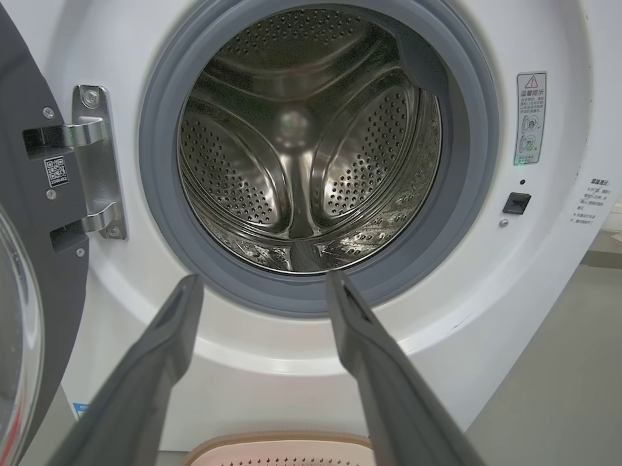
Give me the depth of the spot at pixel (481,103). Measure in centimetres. 27.9
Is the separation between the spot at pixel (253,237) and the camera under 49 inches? Yes.
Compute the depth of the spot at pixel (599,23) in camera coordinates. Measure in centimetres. 24.5
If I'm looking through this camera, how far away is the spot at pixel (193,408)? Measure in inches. 15.8
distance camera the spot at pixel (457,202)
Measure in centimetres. 32.6
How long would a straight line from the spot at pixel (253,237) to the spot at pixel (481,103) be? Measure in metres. 0.478
